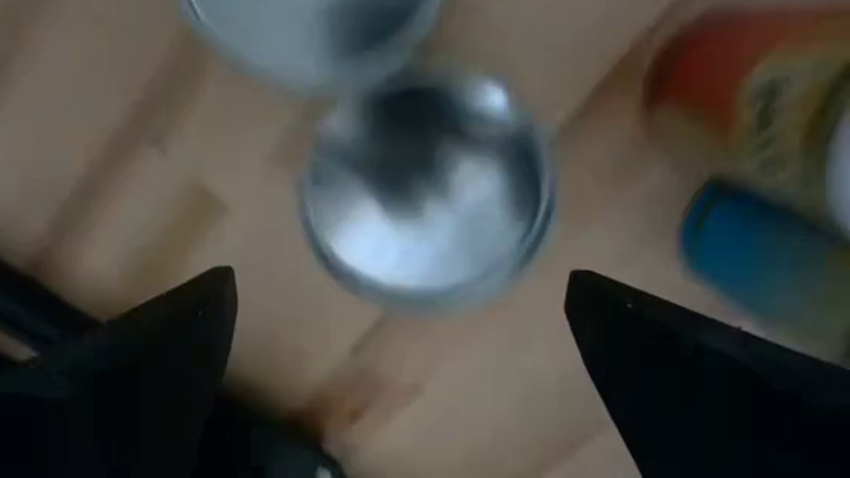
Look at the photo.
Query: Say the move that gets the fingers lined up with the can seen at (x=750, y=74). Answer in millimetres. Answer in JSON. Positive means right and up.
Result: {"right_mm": 110, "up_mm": 42}
